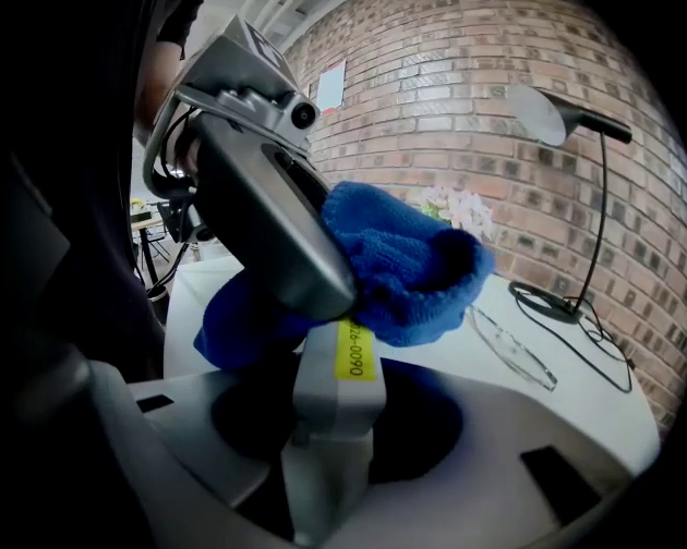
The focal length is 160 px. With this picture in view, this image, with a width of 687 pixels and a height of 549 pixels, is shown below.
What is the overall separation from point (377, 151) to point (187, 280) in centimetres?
67.8

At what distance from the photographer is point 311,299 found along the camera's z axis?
62mm

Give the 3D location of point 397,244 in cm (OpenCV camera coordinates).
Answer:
(2.1, -1.1, 6.0)

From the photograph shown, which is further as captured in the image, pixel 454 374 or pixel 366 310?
pixel 454 374

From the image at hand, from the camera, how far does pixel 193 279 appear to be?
7.44 inches

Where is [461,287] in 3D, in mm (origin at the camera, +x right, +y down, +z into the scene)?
(39, 4, 48)

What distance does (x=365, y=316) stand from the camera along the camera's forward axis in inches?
2.59

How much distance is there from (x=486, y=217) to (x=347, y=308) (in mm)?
399

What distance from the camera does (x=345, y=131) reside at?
58.8cm

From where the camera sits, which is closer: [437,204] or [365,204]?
[365,204]

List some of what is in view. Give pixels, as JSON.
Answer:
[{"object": "white power strip", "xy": [339, 386]}]

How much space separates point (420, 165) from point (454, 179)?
11.9cm

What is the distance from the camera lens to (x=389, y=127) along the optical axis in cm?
45.9

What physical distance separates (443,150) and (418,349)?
0.547m

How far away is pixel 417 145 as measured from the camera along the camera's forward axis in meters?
0.422

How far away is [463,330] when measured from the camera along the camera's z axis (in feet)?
0.525

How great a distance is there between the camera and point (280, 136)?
3.84 inches

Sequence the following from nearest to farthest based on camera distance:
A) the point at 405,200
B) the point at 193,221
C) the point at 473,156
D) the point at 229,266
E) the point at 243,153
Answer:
the point at 243,153, the point at 193,221, the point at 229,266, the point at 473,156, the point at 405,200
